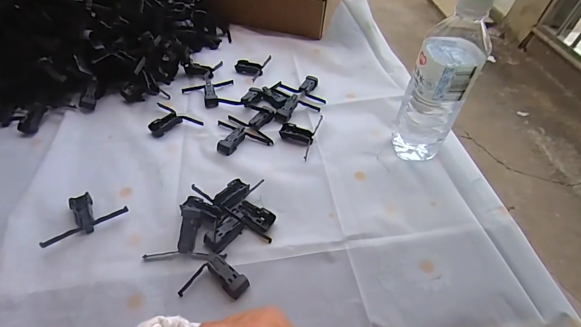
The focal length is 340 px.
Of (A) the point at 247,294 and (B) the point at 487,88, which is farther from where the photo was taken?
(B) the point at 487,88

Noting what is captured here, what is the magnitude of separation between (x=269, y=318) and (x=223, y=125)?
1.023 feet

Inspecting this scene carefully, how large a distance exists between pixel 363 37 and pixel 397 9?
1.661 meters

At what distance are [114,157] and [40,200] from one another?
9.3 centimetres

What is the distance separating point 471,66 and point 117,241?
0.417 m

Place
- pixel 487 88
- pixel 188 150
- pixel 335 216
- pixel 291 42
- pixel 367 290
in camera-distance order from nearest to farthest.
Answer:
pixel 367 290 < pixel 335 216 < pixel 188 150 < pixel 291 42 < pixel 487 88

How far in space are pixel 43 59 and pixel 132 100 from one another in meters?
0.127

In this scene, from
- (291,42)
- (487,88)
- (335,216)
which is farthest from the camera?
(487,88)

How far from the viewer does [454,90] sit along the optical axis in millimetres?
377

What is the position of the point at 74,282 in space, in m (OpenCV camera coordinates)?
(-0.209, 0.115, 0.326)

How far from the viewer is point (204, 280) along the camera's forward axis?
335 mm

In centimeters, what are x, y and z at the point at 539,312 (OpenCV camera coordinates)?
(23.5, 14.1, 32.0)

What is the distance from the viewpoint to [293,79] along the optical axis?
0.576 m

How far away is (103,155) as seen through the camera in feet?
1.430

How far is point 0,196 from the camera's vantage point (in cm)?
38.1

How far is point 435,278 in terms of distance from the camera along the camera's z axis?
34.2 cm

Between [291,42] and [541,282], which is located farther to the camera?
[291,42]

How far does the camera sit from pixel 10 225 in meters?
0.352

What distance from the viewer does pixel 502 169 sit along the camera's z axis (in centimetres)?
121.1

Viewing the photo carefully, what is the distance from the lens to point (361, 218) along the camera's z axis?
1.289 ft

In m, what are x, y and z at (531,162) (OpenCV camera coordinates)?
(0.893, -0.002, 1.259)

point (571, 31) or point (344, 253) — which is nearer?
point (344, 253)

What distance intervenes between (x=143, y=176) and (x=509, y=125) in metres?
1.480
